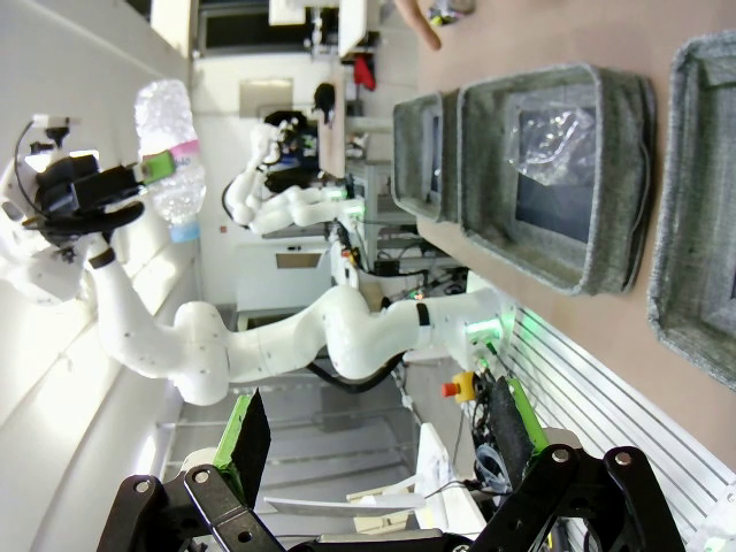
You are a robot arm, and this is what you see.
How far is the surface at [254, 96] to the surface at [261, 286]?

2.57 m.

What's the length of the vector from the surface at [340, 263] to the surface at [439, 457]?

1.90 m.

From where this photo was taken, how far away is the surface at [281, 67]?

5.09 m.

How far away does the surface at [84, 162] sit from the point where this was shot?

0.39 m.

